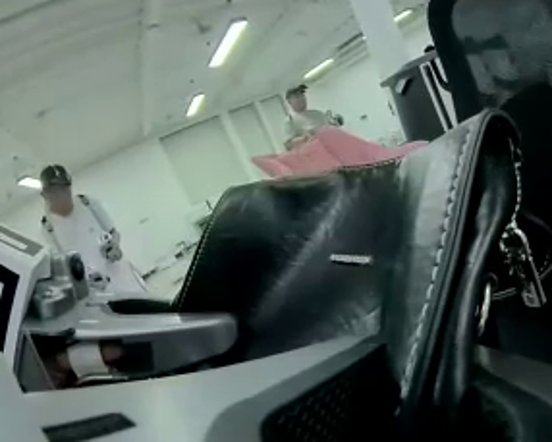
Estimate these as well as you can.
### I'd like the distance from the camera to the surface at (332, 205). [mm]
161 mm

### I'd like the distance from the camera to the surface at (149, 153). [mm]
6137 mm

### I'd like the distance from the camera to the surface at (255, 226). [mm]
194 mm

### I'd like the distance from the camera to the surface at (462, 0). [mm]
337 mm

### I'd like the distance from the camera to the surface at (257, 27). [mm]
3576 mm

